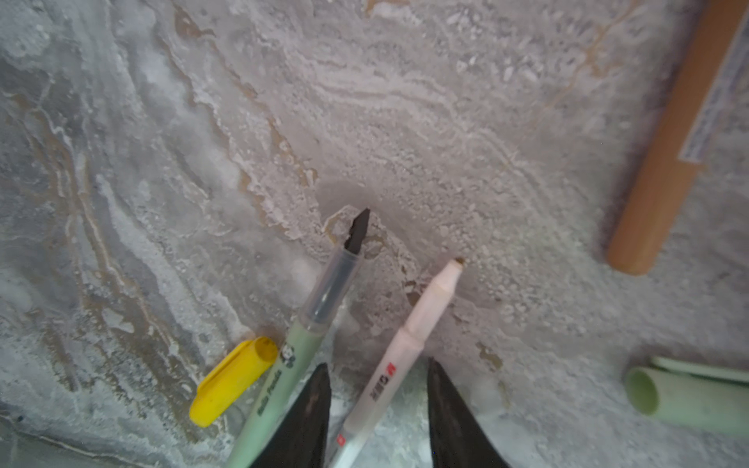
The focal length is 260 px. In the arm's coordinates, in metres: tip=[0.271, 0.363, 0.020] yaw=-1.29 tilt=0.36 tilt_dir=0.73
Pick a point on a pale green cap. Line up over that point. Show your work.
Pale green cap: at (685, 399)
Where the gripper would land: (374, 378)
Error right in the image ≈ 0.093 m
Error up in the image ≈ 0.006 m (as if seen from straight overhead; perspective puts the point's pixel below the landing spot)
Image right, in the arm's axes = (cos(yaw), sin(yaw)) = (cos(-1.29), sin(-1.29)) = (0.277, -0.961)
Image up, in the arm's axes = (-sin(yaw), cos(yaw)) = (0.961, 0.277)
Move = error right · image right + error up · image up = 0.093 · (0.277, -0.961) + 0.006 · (0.961, 0.277) = (0.032, -0.088) m
New position = tip + move = (0.271, 0.363) + (0.032, -0.088) = (0.303, 0.275) m
Distance to move = √(0.032² + (-0.088)²) = 0.094 m
Lined up before moving (within 0.02 m)? 0.094 ≥ 0.02, so no
